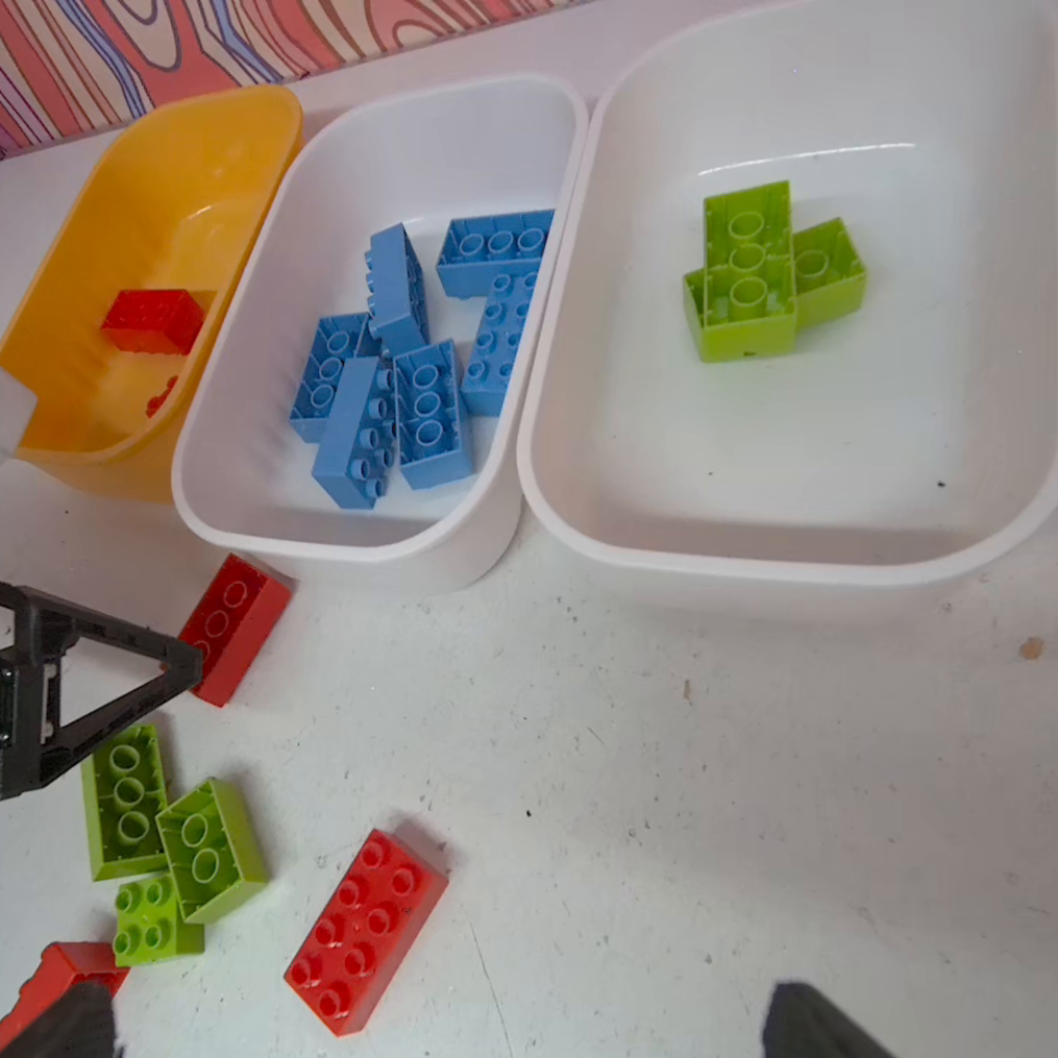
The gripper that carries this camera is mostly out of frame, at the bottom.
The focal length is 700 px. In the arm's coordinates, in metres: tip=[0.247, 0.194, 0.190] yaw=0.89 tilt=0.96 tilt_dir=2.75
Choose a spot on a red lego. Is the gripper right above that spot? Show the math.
Red lego: at (70, 961)
Going straight down, the gripper lands at: (615, 989)
Offset right in the picture ≈ -0.221 m
Offset up in the picture ≈ 0.010 m
Picture right, in the arm's axes = (cos(yaw), sin(yaw)) = (cos(0.89), sin(0.89)) = (0.629, 0.777)
Picture up, in the arm's axes = (-sin(yaw), cos(yaw)) = (-0.777, 0.629)
Move = offset right * picture right + offset up * picture up = -0.221 * (0.629, 0.777) + 0.010 * (-0.777, 0.629) = (-0.147, -0.165) m
New position = tip + move = (0.247, 0.194) + (-0.147, -0.165) = (0.100, 0.029) m
Length of the move = sqrt((-0.147)^2 + (-0.165)^2) = 0.221 m
Lined up (within 0.02 m)? 0.221 >= 0.02, so no
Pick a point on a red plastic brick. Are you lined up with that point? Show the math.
Red plastic brick: at (383, 901)
Going straight down, the gripper lands at: (615, 989)
Offset right in the picture ≈ -0.082 m
Offset up in the picture ≈ 0.029 m
Picture right, in the arm's axes = (cos(yaw), sin(yaw)) = (cos(0.89), sin(0.89)) = (0.629, 0.777)
Picture up, in the arm's axes = (-sin(yaw), cos(yaw)) = (-0.777, 0.629)
Move = offset right * picture right + offset up * picture up = -0.082 * (0.629, 0.777) + 0.029 * (-0.777, 0.629) = (-0.074, -0.045) m
New position = tip + move = (0.247, 0.194) + (-0.074, -0.045) = (0.173, 0.149) m
Length of the move = sqrt((-0.074)^2 + (-0.045)^2) = 0.087 m
Lined up (within 0.02 m)? 0.087 >= 0.02, so no
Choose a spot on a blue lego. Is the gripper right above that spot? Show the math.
Blue lego: at (355, 453)
Going straight down, the gripper lands at: (615, 989)
Offset right in the picture ≈ -0.091 m
Offset up in the picture ≈ 0.214 m
Picture right, in the arm's axes = (cos(yaw), sin(yaw)) = (cos(0.89), sin(0.89)) = (0.629, 0.777)
Picture up, in the arm's axes = (-sin(yaw), cos(yaw)) = (-0.777, 0.629)
Move = offset right * picture right + offset up * picture up = -0.091 * (0.629, 0.777) + 0.214 * (-0.777, 0.629) = (-0.224, 0.064) m
New position = tip + move = (0.247, 0.194) + (-0.224, 0.064) = (0.023, 0.258) m
Length of the move = sqrt((-0.224)^2 + 0.064^2) = 0.233 m
Lined up (within 0.02 m)? 0.233 >= 0.02, so no
